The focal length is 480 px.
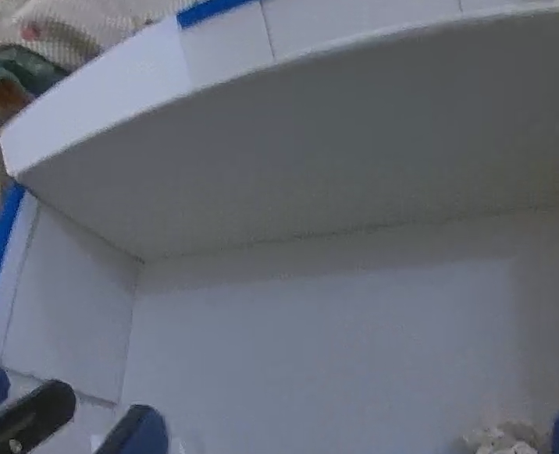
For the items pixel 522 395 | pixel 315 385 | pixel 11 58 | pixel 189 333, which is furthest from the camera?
pixel 11 58

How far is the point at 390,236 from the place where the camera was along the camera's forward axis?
0.828 feet

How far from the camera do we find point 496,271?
213 mm

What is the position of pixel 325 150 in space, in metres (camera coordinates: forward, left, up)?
(0.209, -0.019, 0.034)

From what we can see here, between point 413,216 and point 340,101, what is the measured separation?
0.088 metres

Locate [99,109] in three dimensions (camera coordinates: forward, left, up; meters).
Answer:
(0.336, 0.136, 0.089)

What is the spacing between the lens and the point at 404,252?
9.60 inches

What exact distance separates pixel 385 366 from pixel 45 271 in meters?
0.208

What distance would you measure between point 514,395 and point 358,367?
7.8 centimetres

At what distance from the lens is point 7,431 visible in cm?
13.8

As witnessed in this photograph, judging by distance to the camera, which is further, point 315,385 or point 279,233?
point 279,233

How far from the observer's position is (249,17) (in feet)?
1.308

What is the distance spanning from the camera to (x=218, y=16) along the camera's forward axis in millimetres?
412

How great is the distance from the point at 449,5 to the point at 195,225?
0.247 meters

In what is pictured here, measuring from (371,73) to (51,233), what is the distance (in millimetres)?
219

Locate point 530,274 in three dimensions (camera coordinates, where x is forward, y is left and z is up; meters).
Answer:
(0.203, -0.117, -0.021)

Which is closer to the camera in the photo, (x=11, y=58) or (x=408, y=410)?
(x=408, y=410)

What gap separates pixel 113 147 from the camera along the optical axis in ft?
0.743

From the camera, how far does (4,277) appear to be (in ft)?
0.801

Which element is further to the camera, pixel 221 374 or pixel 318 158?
pixel 221 374

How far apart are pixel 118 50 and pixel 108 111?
0.187 ft

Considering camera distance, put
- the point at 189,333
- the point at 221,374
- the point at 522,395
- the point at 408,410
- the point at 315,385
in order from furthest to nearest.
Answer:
1. the point at 189,333
2. the point at 221,374
3. the point at 315,385
4. the point at 408,410
5. the point at 522,395

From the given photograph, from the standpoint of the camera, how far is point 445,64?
155 millimetres
